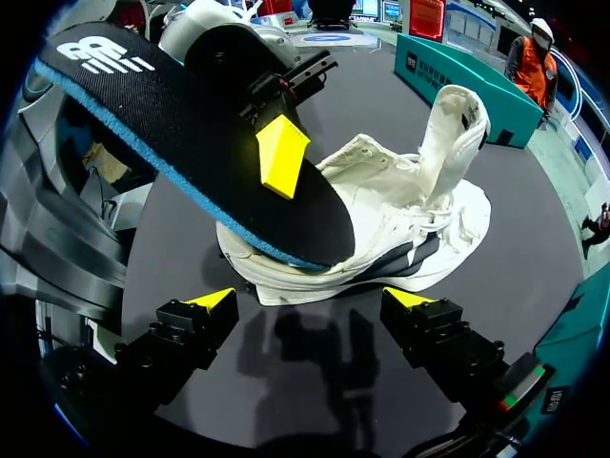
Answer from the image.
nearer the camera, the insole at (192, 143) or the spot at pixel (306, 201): the insole at (192, 143)
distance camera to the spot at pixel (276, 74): 12 cm
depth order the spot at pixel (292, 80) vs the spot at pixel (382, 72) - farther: the spot at pixel (382, 72)
